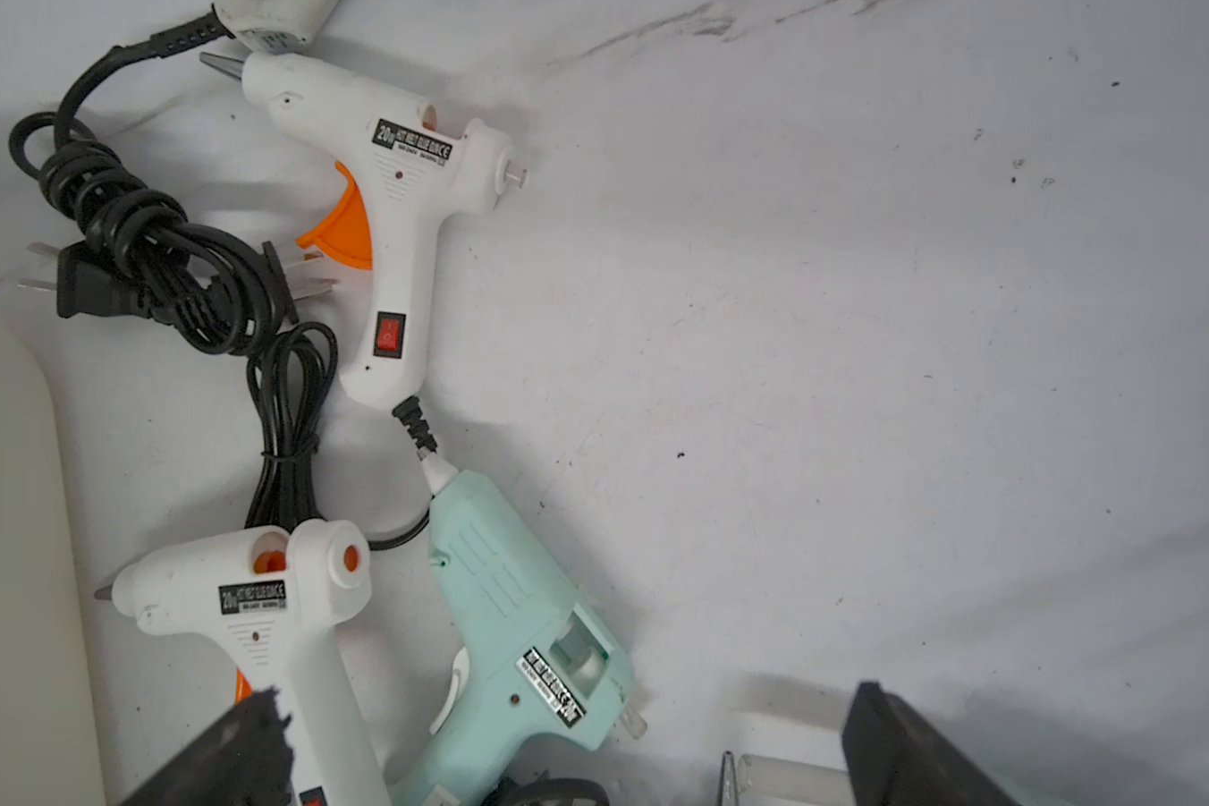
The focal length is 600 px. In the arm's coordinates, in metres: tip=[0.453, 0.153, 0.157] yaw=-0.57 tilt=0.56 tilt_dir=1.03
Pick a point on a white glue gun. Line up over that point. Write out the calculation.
White glue gun: pixel (418, 176)
Spot straight below the gripper: (582, 563)
Offset right in the picture ≈ -0.059 m
Offset up in the picture ≈ 0.132 m
Picture right, in the arm's axes = (cos(yaw), sin(yaw)) = (cos(-0.57), sin(-0.57)) = (0.842, -0.540)
Picture up, in the arm's axes = (-sin(yaw), cos(yaw)) = (0.540, 0.842)
Move = offset right × picture right + offset up × picture up = -0.059 × (0.842, -0.540) + 0.132 × (0.540, 0.842) = (0.022, 0.143) m
Goal = tip + move = (0.453, 0.153) + (0.022, 0.143) = (0.475, 0.296) m
Distance to move = √(0.022² + 0.143²) = 0.145 m
Already lined up (within 0.02 m)? 0.145 ≥ 0.02, so no
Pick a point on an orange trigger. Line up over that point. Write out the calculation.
Orange trigger: pixel (341, 233)
Spot straight below the gripper: (582, 563)
Offset right in the picture ≈ -0.091 m
Offset up in the picture ≈ 0.116 m
Picture right, in the arm's axes = (cos(yaw), sin(yaw)) = (cos(-0.57), sin(-0.57)) = (0.842, -0.540)
Picture up, in the arm's axes = (-sin(yaw), cos(yaw)) = (0.540, 0.842)
Move = offset right × picture right + offset up × picture up = -0.091 × (0.842, -0.540) + 0.116 × (0.540, 0.842) = (-0.014, 0.147) m
Goal = tip + move = (0.453, 0.153) + (-0.014, 0.147) = (0.439, 0.300) m
Distance to move = √((-0.014)² + 0.147²) = 0.148 m
Already lined up (within 0.02 m)? 0.148 ≥ 0.02, so no
